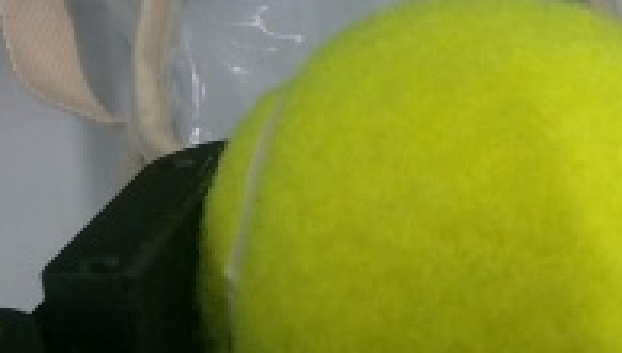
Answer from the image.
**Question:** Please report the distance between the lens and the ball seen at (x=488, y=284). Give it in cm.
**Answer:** about 6.3 cm

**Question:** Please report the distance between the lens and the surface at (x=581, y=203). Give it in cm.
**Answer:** about 6.3 cm

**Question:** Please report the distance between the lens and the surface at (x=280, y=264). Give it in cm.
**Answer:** about 7.3 cm

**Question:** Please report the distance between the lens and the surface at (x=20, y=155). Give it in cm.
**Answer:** about 38.6 cm

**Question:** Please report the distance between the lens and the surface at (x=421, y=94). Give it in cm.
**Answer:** about 7.3 cm

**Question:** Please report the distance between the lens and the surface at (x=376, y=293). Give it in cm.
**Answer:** about 6.6 cm

